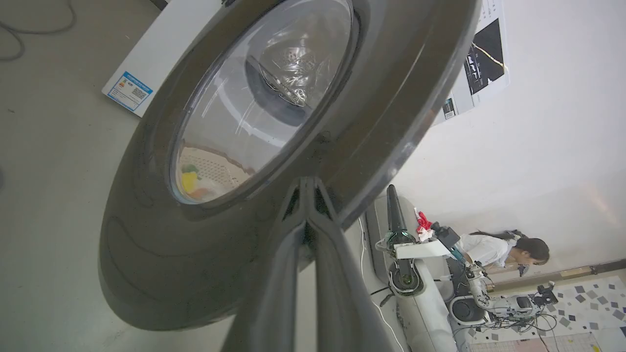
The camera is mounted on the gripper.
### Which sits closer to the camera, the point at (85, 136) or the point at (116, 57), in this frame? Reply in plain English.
Going with the point at (85, 136).

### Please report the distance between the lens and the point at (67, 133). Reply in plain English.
Depth: 493 millimeters.

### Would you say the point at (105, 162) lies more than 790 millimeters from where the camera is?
no

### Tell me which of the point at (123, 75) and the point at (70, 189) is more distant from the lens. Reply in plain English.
The point at (123, 75) is further.

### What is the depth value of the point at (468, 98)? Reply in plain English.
It's roughly 651 millimeters from the lens.

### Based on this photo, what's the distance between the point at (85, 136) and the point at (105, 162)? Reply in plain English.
My estimate is 70 millimeters.

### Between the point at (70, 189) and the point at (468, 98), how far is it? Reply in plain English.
About 981 millimeters, straight-line.

